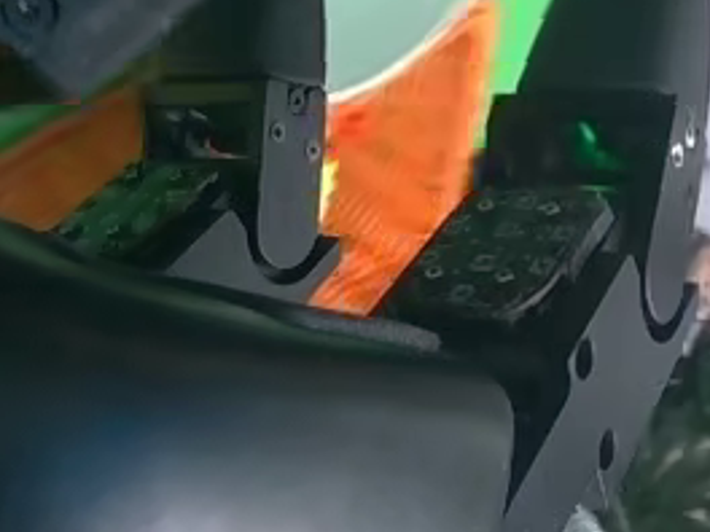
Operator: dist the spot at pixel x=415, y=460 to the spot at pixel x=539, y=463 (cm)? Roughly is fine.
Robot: 2 cm
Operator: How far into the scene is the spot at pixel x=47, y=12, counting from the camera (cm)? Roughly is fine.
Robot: 7 cm
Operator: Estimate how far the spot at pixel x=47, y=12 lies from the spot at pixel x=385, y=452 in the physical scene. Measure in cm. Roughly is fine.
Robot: 4 cm
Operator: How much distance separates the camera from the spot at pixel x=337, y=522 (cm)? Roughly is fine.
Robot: 6 cm
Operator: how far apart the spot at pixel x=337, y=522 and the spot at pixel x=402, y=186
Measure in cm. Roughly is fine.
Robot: 49 cm
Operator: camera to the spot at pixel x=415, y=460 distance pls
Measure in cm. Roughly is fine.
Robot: 7 cm
